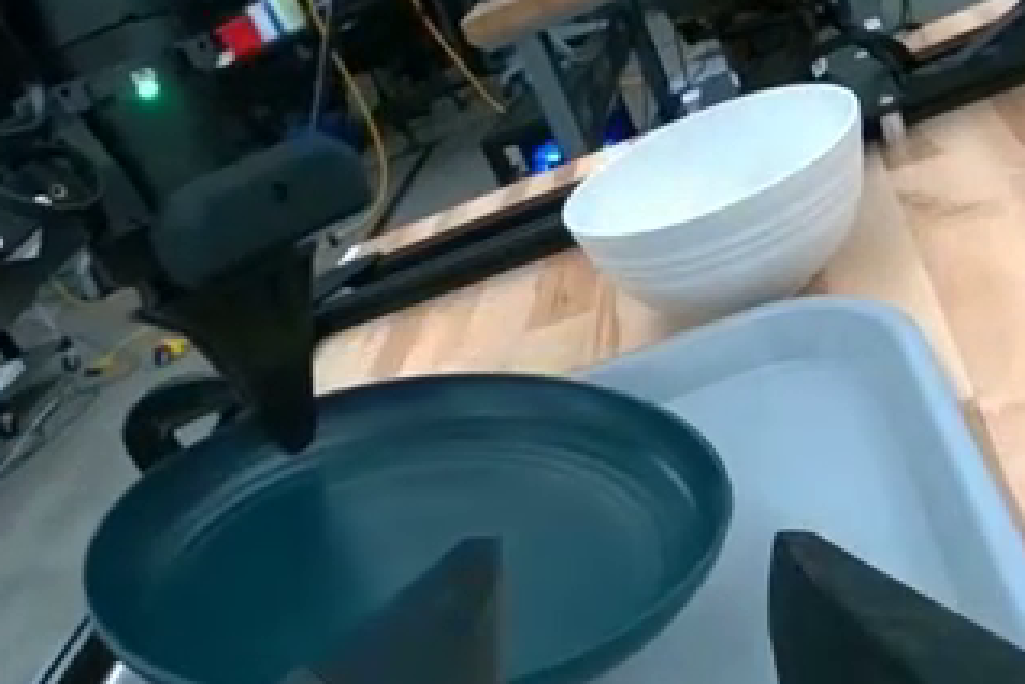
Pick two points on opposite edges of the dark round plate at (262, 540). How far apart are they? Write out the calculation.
True size ≈ 18.9 cm
Edge pixels: (91, 544), (719, 537)
Size in pixels = √((719 - 91)² + (544 - 537)²) = 628 px
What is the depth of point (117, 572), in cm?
31.1
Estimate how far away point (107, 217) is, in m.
0.331
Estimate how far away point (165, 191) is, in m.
0.337
